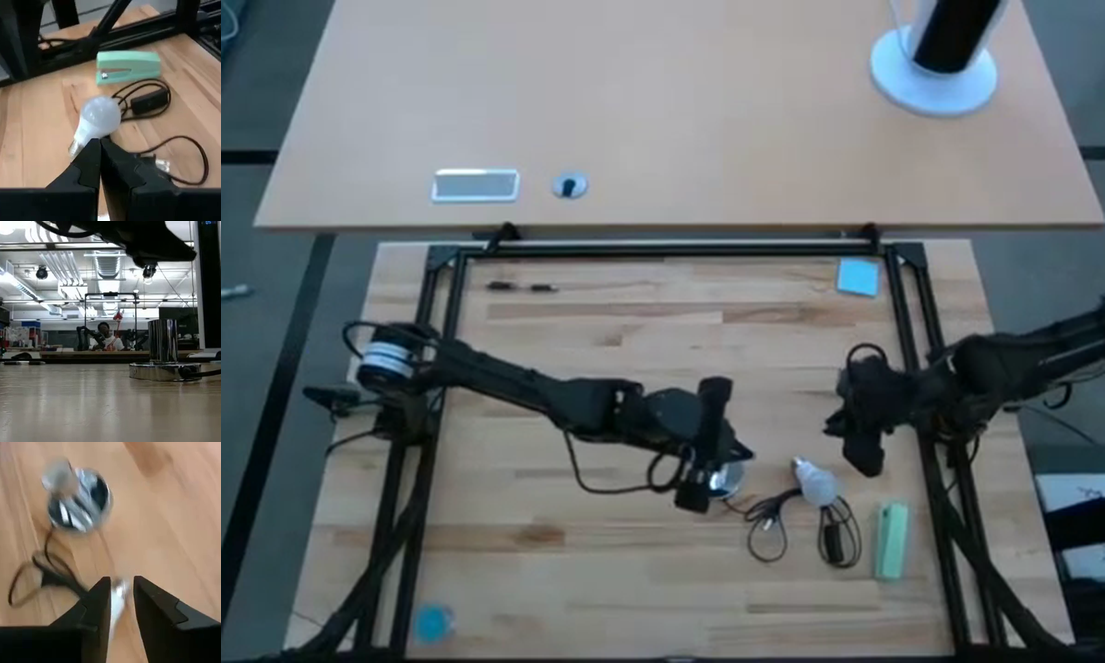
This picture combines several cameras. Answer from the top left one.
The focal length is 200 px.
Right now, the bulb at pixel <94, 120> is 153 mm from the gripper tips.
